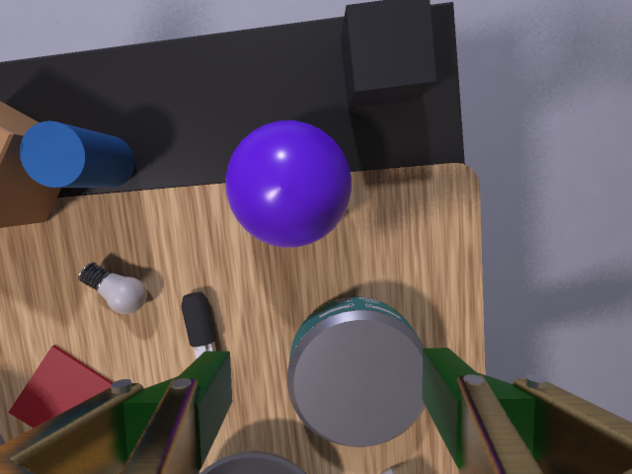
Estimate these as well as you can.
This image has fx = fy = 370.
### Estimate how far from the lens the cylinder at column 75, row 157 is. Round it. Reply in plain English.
18 cm, roughly.

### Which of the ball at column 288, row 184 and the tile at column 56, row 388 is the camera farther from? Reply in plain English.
The tile lies farther out.

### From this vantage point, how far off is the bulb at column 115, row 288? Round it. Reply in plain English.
Roughly 22 cm from the viewpoint.

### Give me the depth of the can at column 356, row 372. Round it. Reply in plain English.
That's 21 cm.

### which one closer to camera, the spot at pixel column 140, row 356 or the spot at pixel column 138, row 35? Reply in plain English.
Closer: the spot at pixel column 140, row 356

